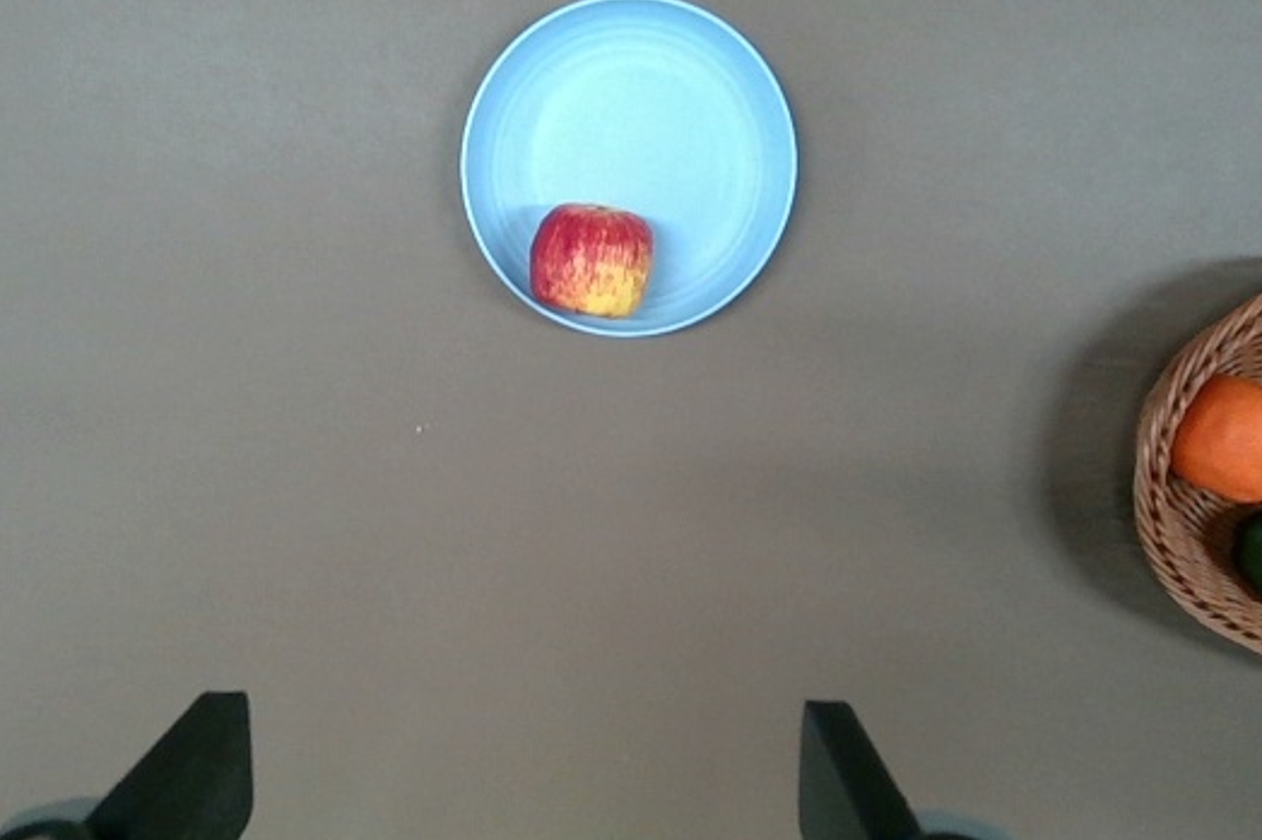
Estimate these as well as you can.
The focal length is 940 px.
If the apple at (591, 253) and the orange squarish fruit at (1248, 439) were packed in a box in reverse order from how the photo shows them, which side would the apple be on, right or left? Answer: right
Does a band rising from the image's bottom edge touch the apple before it touches the orange squarish fruit at (1248, 439)? Answer: no
Suppose a robot labels objects in order along a horizontal pass, and the orange squarish fruit at (1248, 439) gets an earlier label than the apple. Did it start at the right or left? Answer: right
If your backpack had only a little room left, which would be harder to squeeze in: the plate at (629, 102) or the apple? Answer: the plate
